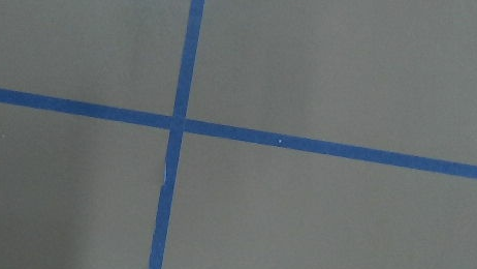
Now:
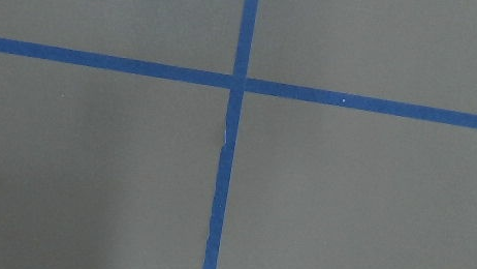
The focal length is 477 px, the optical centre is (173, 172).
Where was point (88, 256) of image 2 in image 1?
out of view
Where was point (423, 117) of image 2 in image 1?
[355, 156]
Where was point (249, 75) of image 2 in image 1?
[188, 116]
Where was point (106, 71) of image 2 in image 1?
[51, 112]
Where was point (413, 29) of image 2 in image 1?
[345, 73]
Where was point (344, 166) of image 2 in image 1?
[279, 203]
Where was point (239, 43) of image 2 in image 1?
[179, 86]
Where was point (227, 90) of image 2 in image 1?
[167, 130]
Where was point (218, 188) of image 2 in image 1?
[158, 225]
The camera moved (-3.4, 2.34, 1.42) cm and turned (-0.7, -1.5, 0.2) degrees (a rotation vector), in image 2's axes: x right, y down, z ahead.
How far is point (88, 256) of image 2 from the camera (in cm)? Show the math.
Same point in image 1: out of view, so can't triangulate
Estimated depth ≈ 34.1 cm
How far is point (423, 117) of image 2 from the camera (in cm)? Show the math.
Same point in image 1: (355, 156)
Lens distortion: small
With the camera's turn undone = (355, 156) rotated by (0.7, 1.5, -0.2) degrees = (369, 149)
Parallax in x = 369 - 423 = -54 px
Pixels from centre = 369 - 173 = 196 px
Depth = (focal length × move right - pixels from centre × move ahead) / parallax = (477 × (-3.4) - 196 × 1.42) / (-54) = (-1621.8 - 278.32) / (-54) = -1900.12 / (-54) = 35.2 cm
